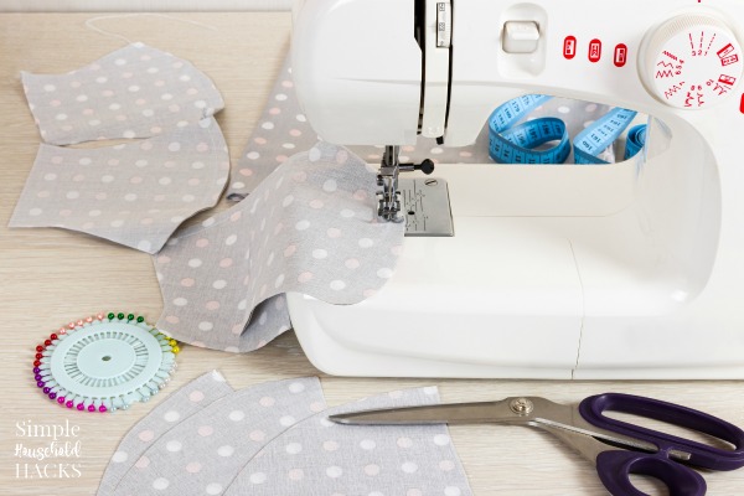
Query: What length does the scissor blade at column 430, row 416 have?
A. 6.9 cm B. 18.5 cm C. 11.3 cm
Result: C
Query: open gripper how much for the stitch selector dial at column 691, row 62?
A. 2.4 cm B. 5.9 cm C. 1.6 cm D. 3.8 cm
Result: B
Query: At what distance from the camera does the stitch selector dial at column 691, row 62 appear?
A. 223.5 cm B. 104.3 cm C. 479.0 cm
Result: B
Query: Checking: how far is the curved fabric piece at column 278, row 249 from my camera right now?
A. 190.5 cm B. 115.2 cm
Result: B
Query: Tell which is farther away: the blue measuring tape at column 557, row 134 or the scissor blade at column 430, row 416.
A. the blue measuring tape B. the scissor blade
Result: A
